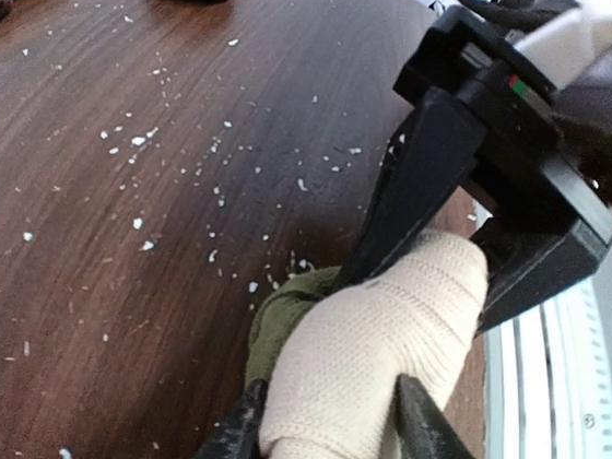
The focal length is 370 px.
Find the offset of the cream sock @ (x=375, y=339) from the fingertip point, expressed in the gripper frame. Answer: right 1.0 centimeters, up 2.3 centimeters, back 0.0 centimeters
